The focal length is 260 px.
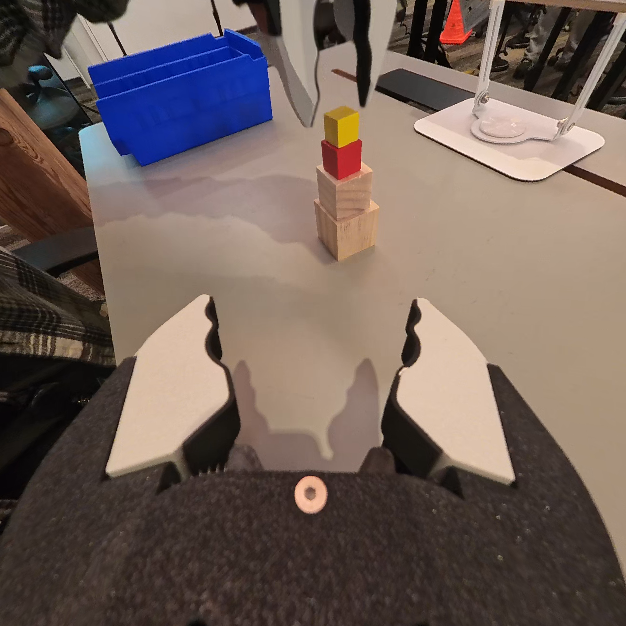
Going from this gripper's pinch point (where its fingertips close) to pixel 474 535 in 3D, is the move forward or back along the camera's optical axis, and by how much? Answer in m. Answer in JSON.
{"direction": "back", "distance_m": 0.099}

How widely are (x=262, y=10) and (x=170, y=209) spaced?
0.298 metres

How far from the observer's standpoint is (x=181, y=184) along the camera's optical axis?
0.428 metres

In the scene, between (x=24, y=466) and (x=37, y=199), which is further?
(x=37, y=199)

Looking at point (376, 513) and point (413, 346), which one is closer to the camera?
point (376, 513)

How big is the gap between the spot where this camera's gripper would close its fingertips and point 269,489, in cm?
10.4

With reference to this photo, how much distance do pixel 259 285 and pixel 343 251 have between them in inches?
3.98

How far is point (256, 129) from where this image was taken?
0.506 m

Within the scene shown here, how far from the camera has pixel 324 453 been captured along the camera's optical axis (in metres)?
0.199

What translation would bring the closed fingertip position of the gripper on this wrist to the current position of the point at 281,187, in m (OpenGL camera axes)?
(-0.047, 0.178, -0.249)

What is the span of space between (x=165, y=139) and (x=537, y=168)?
0.574 metres

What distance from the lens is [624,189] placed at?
315mm

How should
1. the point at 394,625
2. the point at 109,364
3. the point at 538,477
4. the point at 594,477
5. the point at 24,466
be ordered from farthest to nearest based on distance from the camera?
the point at 109,364 > the point at 24,466 > the point at 594,477 > the point at 538,477 > the point at 394,625

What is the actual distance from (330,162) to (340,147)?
1.8 centimetres

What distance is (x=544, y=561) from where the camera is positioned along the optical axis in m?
0.045

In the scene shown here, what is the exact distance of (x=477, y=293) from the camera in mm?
260

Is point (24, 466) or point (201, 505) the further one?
point (24, 466)

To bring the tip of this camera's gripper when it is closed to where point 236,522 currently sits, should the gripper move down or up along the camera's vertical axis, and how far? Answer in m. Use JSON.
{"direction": "down", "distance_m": 0.045}

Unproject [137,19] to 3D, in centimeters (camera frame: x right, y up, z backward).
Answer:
(-208.2, 347.5, -310.9)

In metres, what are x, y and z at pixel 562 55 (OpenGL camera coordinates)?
(1.910, 1.975, -2.013)

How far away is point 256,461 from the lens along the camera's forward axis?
0.196 m

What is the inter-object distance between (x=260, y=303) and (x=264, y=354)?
0.198 feet

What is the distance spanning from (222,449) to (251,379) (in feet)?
0.552

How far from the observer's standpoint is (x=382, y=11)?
169 millimetres

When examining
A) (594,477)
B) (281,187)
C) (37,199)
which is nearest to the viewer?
(594,477)

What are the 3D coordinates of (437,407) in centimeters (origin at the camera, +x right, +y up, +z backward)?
(3.3, -2.5, -7.1)

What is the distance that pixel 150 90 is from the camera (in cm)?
39.6
